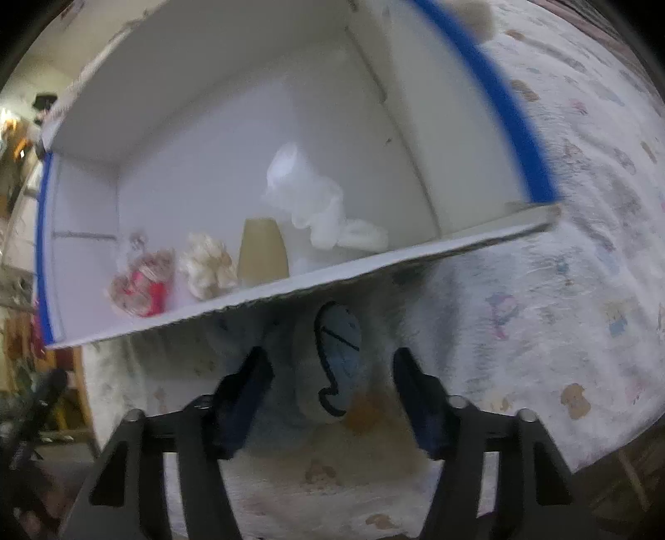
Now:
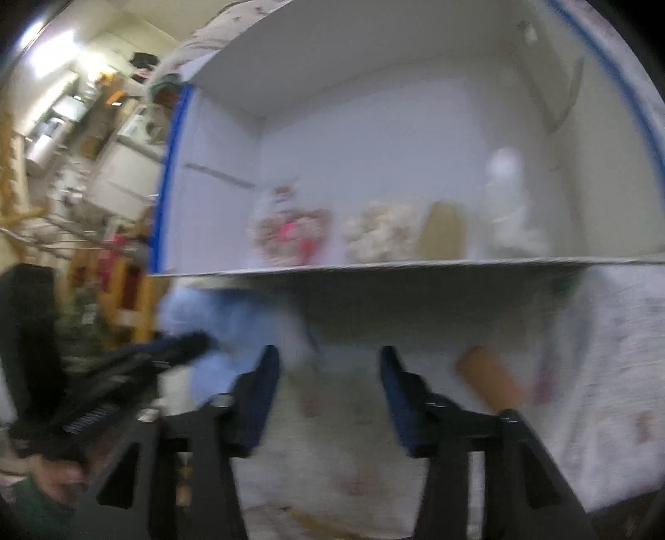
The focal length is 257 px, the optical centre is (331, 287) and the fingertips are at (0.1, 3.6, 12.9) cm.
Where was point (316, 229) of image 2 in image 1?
[152, 277]
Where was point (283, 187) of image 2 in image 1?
[136, 235]
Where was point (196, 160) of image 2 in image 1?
[62, 228]
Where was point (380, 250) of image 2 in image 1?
[200, 286]
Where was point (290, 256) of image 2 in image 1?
[138, 308]
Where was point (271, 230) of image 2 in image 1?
[122, 285]
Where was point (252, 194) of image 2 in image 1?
[114, 247]
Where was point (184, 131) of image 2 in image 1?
[48, 202]
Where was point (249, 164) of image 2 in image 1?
[109, 217]
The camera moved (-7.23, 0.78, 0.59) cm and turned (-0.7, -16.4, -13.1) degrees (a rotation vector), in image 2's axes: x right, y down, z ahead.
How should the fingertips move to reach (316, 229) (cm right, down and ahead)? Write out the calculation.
Match in image 1: (152, 277)
Lens distortion: too large to triangulate
Depth by eye ≈ 21.7 cm
Right of the camera ≈ -1.3 cm
Down from the camera ≈ -5.1 cm
Offset = (right, down, depth) − fingertips = (-1.3, -5.1, 21.7) − (0.1, 3.6, 12.9) = (-1.4, -8.7, 8.8) cm
If I closed now, would that point be between the fingertips? no
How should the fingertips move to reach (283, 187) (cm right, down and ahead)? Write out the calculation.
Match in image 1: (136, 235)
Lens distortion: too large to triangulate
Depth by eye ≈ 25.7 cm
Right of the camera ≈ -5.1 cm
Down from the camera ≈ -10.8 cm
Offset = (right, down, depth) − fingertips = (-5.1, -10.8, 25.7) − (0.1, 3.6, 12.9) = (-5.2, -14.4, 12.8) cm
If I closed now, would that point be between the fingertips? no
